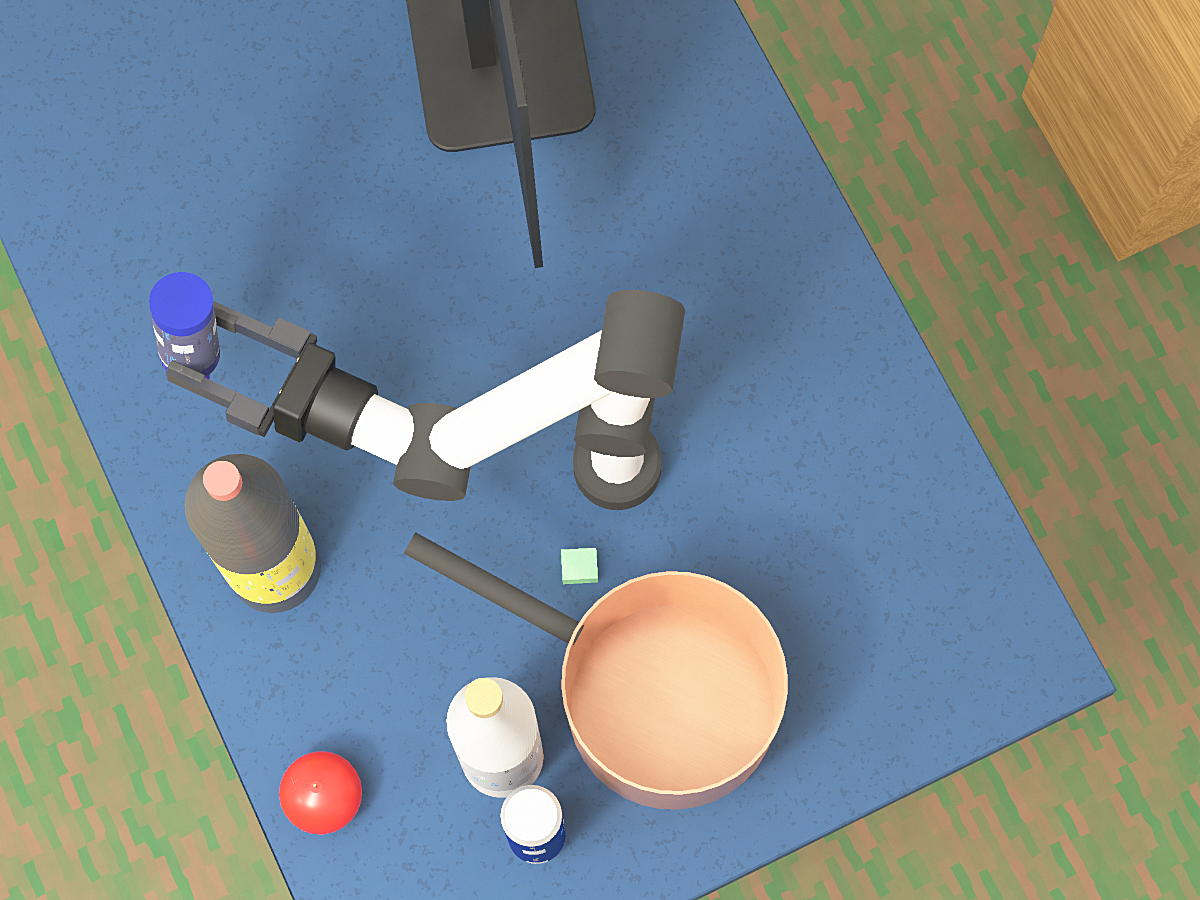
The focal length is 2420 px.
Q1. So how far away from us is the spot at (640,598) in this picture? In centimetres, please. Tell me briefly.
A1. Looks like 223cm.

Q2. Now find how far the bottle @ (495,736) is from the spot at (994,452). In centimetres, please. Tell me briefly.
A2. Approximately 144cm.

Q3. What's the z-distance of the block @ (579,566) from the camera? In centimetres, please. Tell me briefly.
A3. It's roughly 227cm from the lens.

